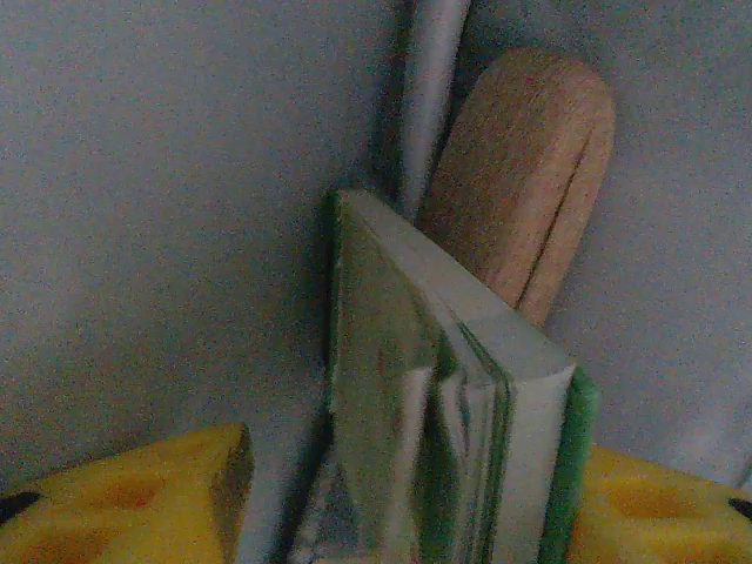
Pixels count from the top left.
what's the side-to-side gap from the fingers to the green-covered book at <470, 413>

0.012 meters right

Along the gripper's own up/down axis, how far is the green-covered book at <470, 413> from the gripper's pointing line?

0.030 meters up

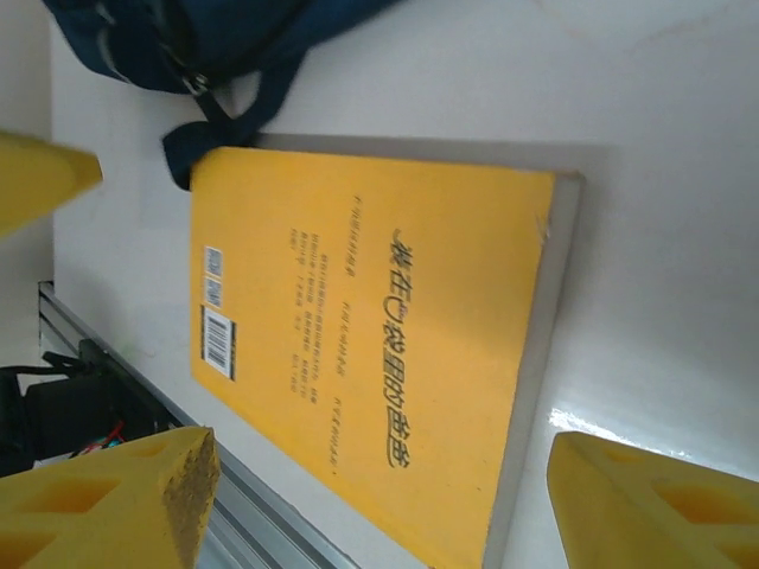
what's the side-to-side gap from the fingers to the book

0.001 meters left

